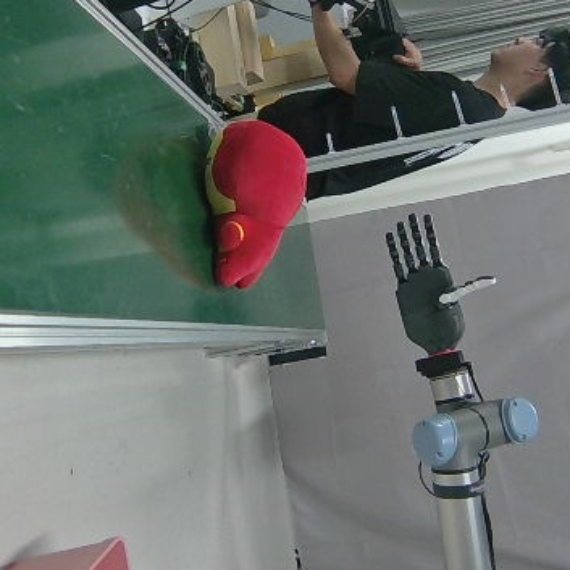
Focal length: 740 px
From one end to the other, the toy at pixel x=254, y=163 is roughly 189 mm.
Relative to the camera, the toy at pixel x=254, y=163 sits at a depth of 843 mm.
